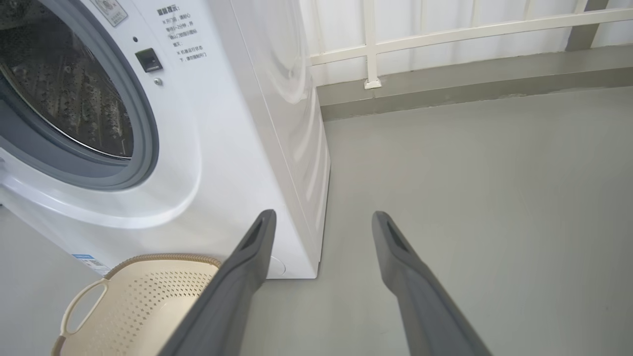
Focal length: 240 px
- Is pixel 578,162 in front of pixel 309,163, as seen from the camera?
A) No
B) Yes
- A
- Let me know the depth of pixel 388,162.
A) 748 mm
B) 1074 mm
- A
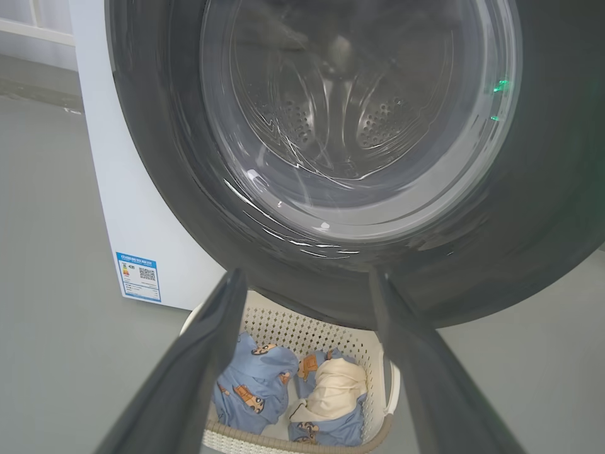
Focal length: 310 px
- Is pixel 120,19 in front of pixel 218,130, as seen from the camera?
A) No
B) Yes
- B
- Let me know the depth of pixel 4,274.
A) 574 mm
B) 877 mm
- A
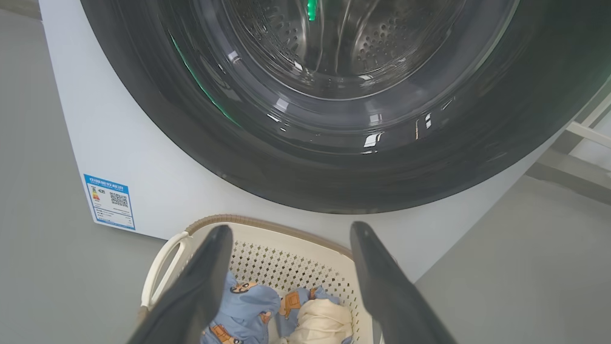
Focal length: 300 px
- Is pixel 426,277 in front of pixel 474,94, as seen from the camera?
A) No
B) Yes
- A
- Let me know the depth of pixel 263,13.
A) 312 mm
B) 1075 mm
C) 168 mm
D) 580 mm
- A
